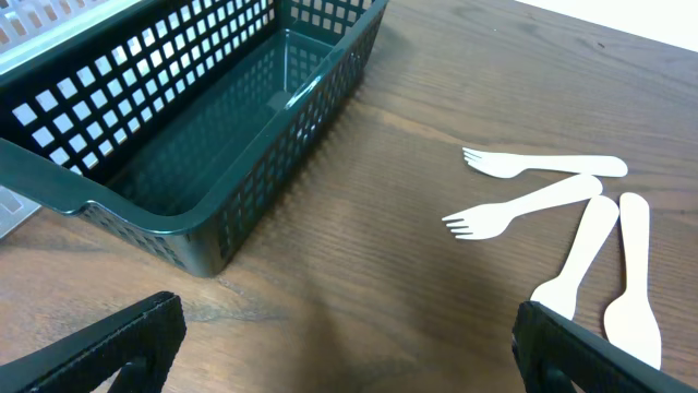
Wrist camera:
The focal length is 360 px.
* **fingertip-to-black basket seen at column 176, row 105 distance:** 25 cm.
